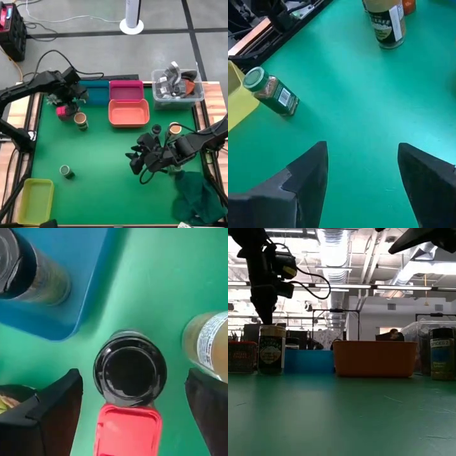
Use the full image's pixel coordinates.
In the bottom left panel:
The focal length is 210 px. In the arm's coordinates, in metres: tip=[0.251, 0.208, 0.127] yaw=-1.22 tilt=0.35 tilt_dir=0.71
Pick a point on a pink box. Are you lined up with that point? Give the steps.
Pink box: at (127, 430)
Where the gripper would land: (134, 375)
Offset right in the image ≈ -0.006 m
Offset up in the image ≈ -0.045 m
Image right, in the arm's axes = (cos(yaw), sin(yaw)) = (cos(-1.22), sin(-1.22)) = (0.344, -0.939)
Image up, in the arm's axes = (-sin(yaw), cos(yaw)) = (0.939, 0.344)
Move = offset right × image right + offset up × image up = -0.006 × (0.344, -0.939) + (-0.045) × (0.939, 0.344) = (-0.044, -0.010) m
Target = tip + move = (0.251, 0.208) + (-0.044, -0.010) = (0.207, 0.198) m
Length of the move = √((-0.044)² + (-0.010)²) = 0.045 m
Lined up (within 0.02 m)? 0.045 ≥ 0.02, so no
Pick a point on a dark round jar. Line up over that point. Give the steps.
Dark round jar: at (130, 368)
Where the gripper would land: (134, 375)
Offset right in the image ≈ -0.002 m
Offset up in the image ≈ 0.004 m
Image right, in the arm's axes = (cos(yaw), sin(yaw)) = (cos(-1.22), sin(-1.22)) = (0.344, -0.939)
Image up, in the arm's axes = (-sin(yaw), cos(yaw)) = (0.939, 0.344)
Move = offset right × image right + offset up × image up = -0.002 × (0.344, -0.939) + 0.004 × (0.939, 0.344) = (0.003, 0.003) m
Target = tip + move = (0.251, 0.208) + (0.003, 0.003) = (0.254, 0.211) m
Length of the move = √(0.003² + 0.003²) = 0.004 m
Lined up already (within 0.02 m)? 0.004 < 0.02, so yes
